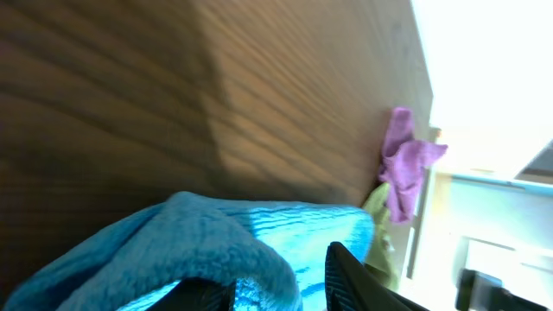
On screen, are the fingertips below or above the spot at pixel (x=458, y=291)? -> above
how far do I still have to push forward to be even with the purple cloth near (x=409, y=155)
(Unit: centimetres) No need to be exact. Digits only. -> 33
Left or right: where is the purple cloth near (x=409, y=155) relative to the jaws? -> right
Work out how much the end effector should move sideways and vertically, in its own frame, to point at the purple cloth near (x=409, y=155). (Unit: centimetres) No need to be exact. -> right: 21; down: 12
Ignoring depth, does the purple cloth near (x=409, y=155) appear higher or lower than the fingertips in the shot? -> higher
